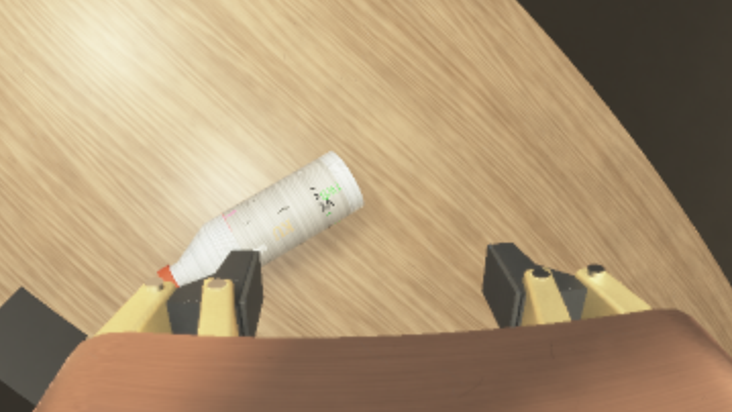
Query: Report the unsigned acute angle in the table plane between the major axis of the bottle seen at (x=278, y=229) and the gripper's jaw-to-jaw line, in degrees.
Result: Approx. 28 deg
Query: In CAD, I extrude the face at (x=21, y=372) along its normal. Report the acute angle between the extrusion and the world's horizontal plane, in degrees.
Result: Approx. 24 deg
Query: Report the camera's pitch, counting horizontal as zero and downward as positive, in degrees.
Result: Approx. 73 deg
